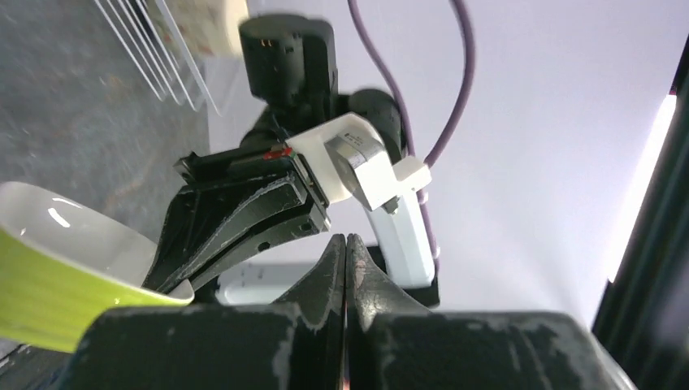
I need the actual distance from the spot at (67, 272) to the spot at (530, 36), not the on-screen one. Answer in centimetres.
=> 76.4 cm
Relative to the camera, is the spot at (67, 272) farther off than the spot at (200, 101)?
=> nope
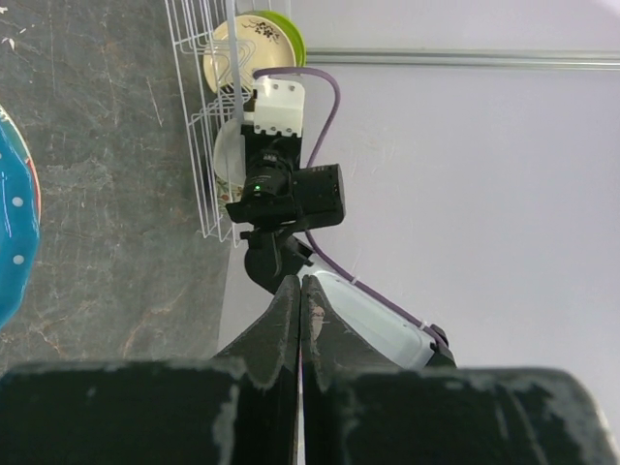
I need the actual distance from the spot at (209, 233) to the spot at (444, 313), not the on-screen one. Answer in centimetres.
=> 48.6 cm
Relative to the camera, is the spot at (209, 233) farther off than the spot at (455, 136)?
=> nope
